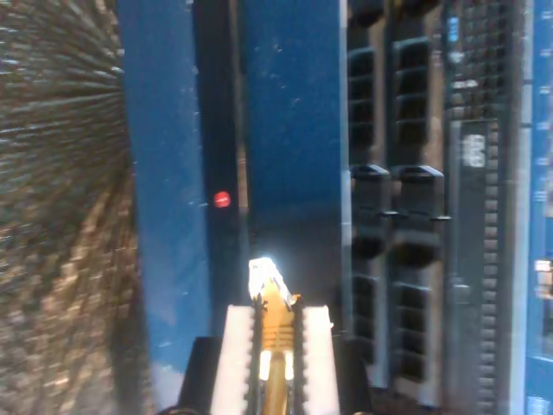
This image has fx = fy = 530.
Checking: how far is the surface at [477, 352] from the surface at [8, 120]?
Options: 355 mm | 110 mm | 240 mm | 163 mm

240 mm

Let me know the depth of the surface at [272, 99].
Options: 417 mm | 722 mm | 240 mm | 139 mm

417 mm

is the surface at [270, 111] nearer to camera compared to the surface at [477, 352]
Options: No | Yes

No

